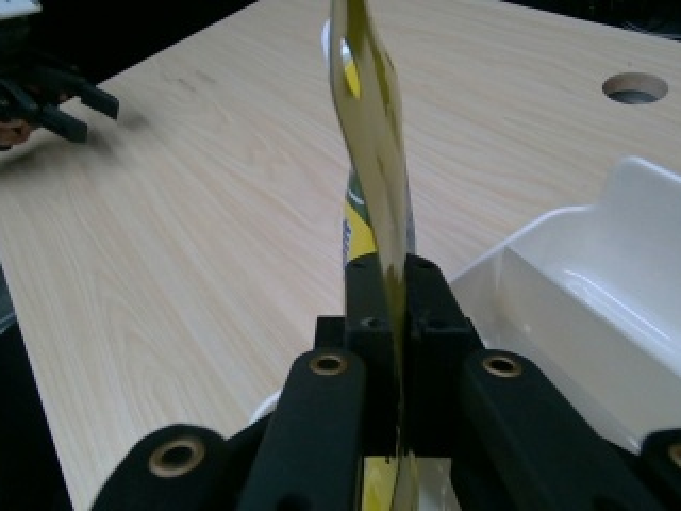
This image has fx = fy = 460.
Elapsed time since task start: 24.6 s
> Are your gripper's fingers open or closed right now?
Closed on a thin item.
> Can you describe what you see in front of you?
I see my black gripper holding a thin, yellowish, flexible item upright over a light wood-grain table. A white plastic tray is on the right, and something with a yellow, green and white label is partly hidden behind the item I'm holding. Another dark robotic gripper is visible at the upper left.
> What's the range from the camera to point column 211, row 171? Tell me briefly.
Somewhere near 44.9 centimeters.
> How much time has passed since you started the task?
24.6 seconds have passed since I started the task.
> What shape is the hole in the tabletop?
Round.
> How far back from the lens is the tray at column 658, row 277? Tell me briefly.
Somewhere near 23.9 centimeters.
